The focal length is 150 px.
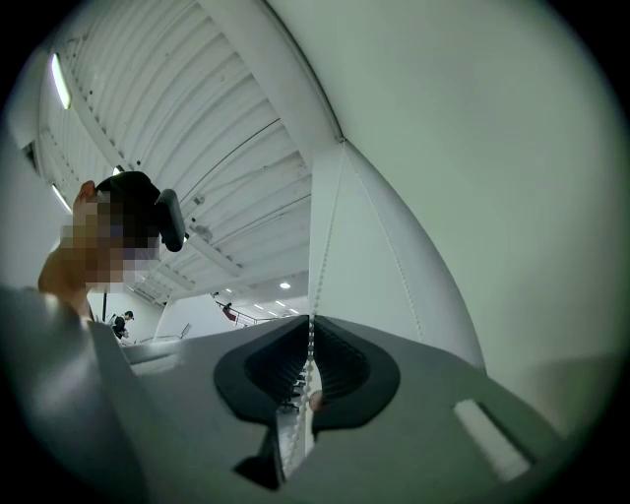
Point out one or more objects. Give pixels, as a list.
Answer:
- chain [312, 335]

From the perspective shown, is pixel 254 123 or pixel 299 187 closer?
pixel 254 123

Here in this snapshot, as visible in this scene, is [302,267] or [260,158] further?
[302,267]

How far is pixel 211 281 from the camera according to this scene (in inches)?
101.62

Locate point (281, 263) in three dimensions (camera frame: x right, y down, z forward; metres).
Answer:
(-0.470, 0.230, 2.057)

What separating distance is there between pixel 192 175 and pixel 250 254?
129.9 cm

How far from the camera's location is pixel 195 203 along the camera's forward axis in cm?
142.9

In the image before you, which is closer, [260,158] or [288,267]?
[260,158]

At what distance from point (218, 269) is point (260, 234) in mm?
1340

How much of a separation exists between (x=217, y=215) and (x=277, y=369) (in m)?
1.947

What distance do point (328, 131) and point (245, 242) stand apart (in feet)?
5.507

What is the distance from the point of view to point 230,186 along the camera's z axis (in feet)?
4.340

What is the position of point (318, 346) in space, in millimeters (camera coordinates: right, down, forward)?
(3, 68, 90)

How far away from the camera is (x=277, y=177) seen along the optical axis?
1.290m

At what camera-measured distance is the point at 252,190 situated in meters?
1.377

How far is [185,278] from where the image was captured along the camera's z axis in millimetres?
2802

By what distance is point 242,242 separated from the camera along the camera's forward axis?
1935mm

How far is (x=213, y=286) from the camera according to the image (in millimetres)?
2483
